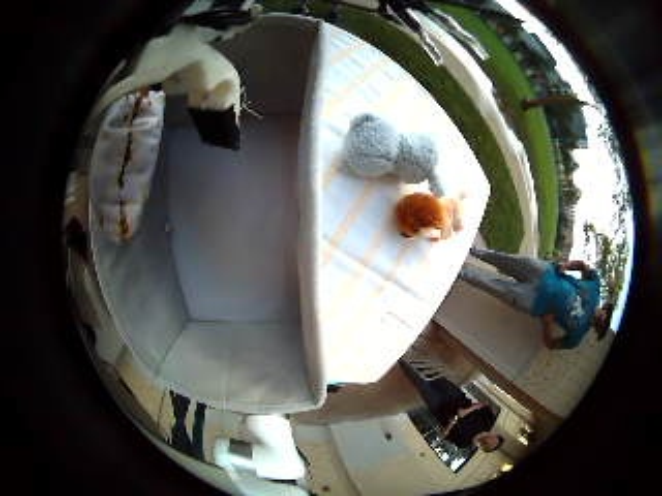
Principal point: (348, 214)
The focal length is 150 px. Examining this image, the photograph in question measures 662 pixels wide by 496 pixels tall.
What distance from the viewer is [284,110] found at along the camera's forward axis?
0.549ft

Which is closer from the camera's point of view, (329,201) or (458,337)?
(329,201)

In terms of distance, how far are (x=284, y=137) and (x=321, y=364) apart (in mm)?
248

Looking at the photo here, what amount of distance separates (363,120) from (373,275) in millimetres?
243

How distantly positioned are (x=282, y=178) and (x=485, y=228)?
224.1cm

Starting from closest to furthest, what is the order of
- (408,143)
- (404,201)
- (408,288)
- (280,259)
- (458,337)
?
(408,143), (280,259), (404,201), (408,288), (458,337)

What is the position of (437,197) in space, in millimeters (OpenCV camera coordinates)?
(132, -44, 203)

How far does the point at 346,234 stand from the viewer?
0.245 metres

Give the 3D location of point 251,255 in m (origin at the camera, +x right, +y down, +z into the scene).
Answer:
(-0.132, 0.038, 0.195)

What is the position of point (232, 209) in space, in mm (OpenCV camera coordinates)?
(-152, -24, 179)

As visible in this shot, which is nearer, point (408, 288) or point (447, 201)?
point (447, 201)

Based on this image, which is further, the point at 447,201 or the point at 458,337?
the point at 458,337

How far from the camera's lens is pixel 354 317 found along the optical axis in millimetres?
275

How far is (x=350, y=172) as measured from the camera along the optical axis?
0.760 feet

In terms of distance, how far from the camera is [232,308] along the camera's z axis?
7.61 inches

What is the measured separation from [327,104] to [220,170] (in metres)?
0.187

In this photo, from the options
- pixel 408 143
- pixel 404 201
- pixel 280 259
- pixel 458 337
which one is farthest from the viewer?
pixel 458 337

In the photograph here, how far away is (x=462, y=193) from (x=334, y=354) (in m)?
0.424

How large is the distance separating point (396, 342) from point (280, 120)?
509 mm

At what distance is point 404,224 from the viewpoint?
0.234 m

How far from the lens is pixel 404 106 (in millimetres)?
245

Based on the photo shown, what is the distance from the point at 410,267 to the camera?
0.298 meters

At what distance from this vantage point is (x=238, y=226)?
18.5 cm
